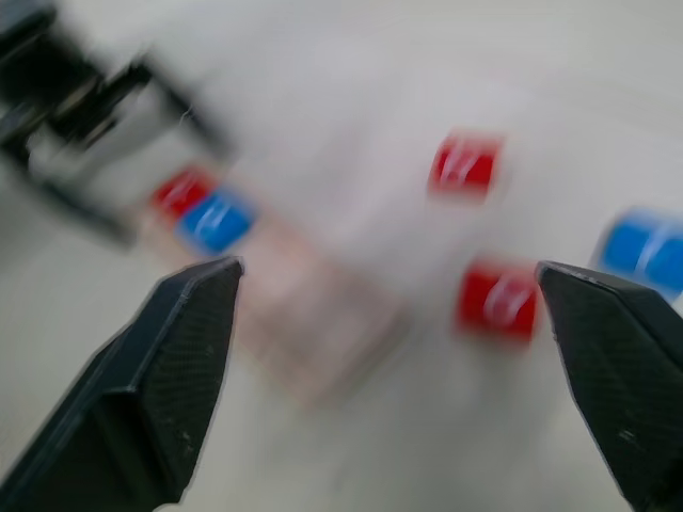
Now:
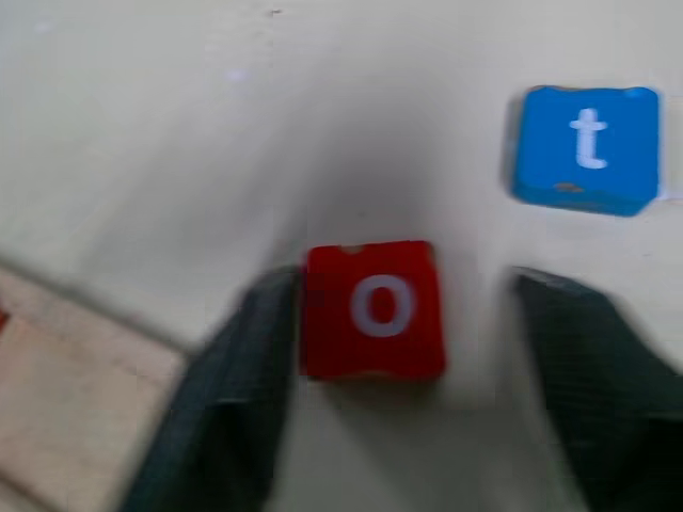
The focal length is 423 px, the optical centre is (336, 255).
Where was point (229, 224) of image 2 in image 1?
[422, 239]
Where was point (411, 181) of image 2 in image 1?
[539, 243]
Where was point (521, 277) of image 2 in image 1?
on the gripper
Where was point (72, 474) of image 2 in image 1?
[312, 334]
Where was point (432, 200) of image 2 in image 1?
[550, 256]
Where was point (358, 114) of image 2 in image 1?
[514, 200]
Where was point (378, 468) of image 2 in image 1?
[485, 377]
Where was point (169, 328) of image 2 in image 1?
[378, 281]
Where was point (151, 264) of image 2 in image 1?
[373, 247]
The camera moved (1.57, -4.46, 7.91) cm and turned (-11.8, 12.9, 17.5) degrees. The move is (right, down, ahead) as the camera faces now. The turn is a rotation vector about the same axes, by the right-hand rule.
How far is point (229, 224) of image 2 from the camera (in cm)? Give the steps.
In image 1: (422, 239)
Lens distortion: small
With the camera's turn undone = (422, 239) rotated by (11.8, -12.9, -17.5) degrees = (306, 141)
Shift in y = 141 − 224 = -83 px
Pixels from centre = 141 − 255 = -114 px
Depth = (focal length × move down − pixels from centre × move ahead) / shift = (423 × (-4.46) − (-114) × 7.91) / (-83) = (-1886.58 − (-901.74)) / (-83) = -984.84 / (-83) = 11.9 cm
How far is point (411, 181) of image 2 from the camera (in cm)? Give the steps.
In image 1: (539, 243)
Lens distortion: small
With the camera's turn undone = (539, 243) rotated by (11.8, -12.9, -17.5) degrees = (413, 114)
Shift in y = 114 − 181 = -67 px
Pixels from centre = 114 − 255 = -141 px
Depth = (focal length × move down − pixels from centre × move ahead) / shift = (423 × (-4.46) − (-141) × 7.91) / (-67) = (-1886.58 − (-1115.31)) / (-67) = -771.27 / (-67) = 11.5 cm
